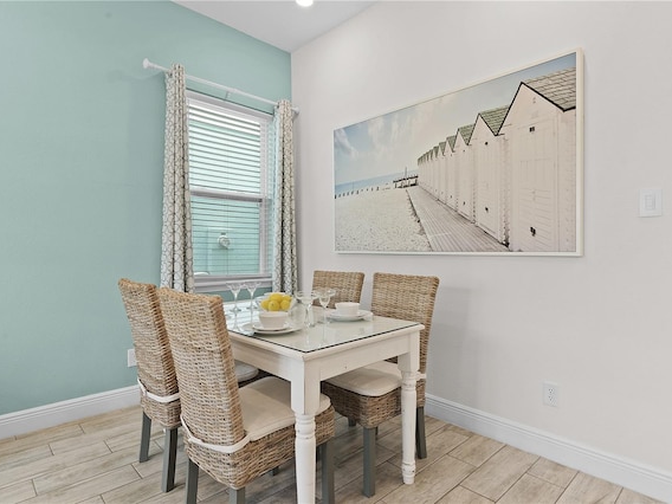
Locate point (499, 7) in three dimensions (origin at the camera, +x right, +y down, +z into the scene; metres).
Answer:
(0.94, -1.41, 2.30)

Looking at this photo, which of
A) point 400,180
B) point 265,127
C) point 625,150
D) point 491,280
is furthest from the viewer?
point 265,127

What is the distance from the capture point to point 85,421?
2654mm

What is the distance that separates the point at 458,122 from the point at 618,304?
4.42 ft

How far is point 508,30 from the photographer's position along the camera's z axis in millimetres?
2270

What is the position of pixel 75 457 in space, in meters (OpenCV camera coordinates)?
(-1.39, 1.09, 2.20)

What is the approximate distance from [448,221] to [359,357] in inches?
48.5

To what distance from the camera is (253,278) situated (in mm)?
3525

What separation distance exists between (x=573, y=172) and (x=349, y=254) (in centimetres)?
172

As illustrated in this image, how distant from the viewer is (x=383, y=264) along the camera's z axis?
9.83 feet

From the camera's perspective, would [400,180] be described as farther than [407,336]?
Yes

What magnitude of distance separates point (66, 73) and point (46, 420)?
217cm

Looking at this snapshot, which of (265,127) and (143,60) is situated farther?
(265,127)

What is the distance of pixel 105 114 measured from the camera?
2769mm

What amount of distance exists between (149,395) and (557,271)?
2.12 metres

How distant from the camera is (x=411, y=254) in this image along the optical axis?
2807 mm

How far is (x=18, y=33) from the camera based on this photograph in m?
2.47

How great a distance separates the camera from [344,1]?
120 inches

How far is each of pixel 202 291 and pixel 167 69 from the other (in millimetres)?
1668

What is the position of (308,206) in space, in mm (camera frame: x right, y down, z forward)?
(-247, -409, 3649)

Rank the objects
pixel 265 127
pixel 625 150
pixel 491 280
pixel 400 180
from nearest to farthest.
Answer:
1. pixel 625 150
2. pixel 491 280
3. pixel 400 180
4. pixel 265 127

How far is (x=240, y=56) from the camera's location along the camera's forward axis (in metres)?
3.45

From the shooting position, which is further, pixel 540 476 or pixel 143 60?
pixel 143 60
